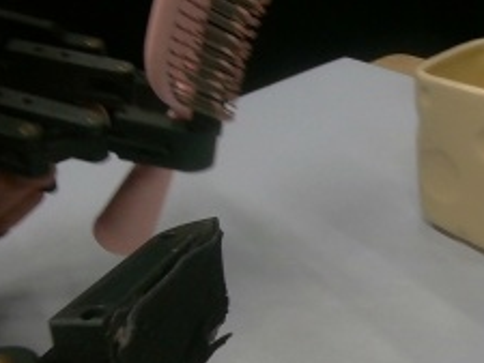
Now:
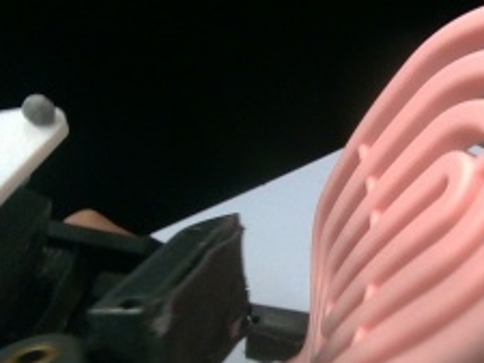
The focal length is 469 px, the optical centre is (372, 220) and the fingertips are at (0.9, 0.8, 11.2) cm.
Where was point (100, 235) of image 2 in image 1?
[7, 11]
